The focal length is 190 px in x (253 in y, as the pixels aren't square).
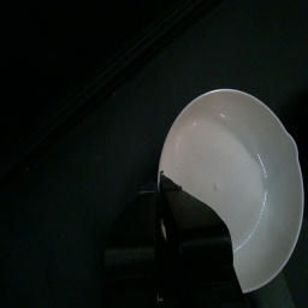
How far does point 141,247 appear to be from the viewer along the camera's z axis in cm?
7.1

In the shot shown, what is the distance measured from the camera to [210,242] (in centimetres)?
7.2

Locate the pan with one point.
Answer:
(235, 181)
